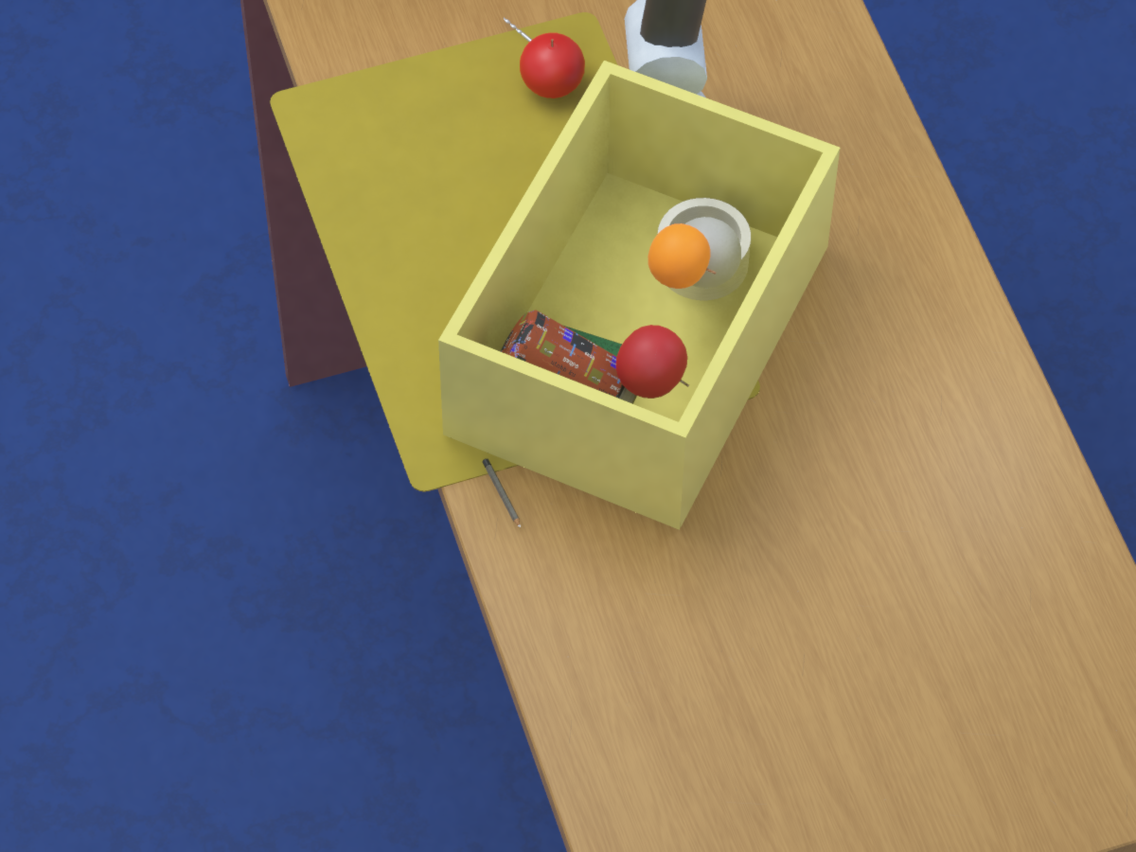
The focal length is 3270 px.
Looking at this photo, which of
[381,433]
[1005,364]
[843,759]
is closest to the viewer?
[843,759]

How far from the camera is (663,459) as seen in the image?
123.23 inches

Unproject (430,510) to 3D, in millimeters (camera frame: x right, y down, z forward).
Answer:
(-181, 111, 4295)

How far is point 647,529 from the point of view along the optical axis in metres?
3.226

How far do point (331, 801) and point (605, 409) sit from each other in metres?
1.127

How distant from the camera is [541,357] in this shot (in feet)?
10.410

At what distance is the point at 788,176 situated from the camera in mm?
3320

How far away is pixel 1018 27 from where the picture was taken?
15.554ft

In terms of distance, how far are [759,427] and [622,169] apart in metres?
0.338

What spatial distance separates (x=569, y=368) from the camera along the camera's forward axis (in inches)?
125.15

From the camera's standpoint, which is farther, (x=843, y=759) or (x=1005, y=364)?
(x=1005, y=364)

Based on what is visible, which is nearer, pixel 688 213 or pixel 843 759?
pixel 843 759

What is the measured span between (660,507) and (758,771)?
0.288 m

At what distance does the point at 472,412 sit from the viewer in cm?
321.9

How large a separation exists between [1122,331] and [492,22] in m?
1.257

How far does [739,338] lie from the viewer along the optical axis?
314.7 centimetres

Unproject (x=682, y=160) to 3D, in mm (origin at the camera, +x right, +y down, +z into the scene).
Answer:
(118, -275, 3379)

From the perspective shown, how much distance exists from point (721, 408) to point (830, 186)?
272mm

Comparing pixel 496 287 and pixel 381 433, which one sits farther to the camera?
pixel 381 433

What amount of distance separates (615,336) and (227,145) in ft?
4.638

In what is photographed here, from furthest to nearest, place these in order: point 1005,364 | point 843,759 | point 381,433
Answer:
point 381,433
point 1005,364
point 843,759

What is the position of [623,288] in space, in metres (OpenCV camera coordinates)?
(0.057, -0.142, 3.376)

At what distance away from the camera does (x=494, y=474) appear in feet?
10.658
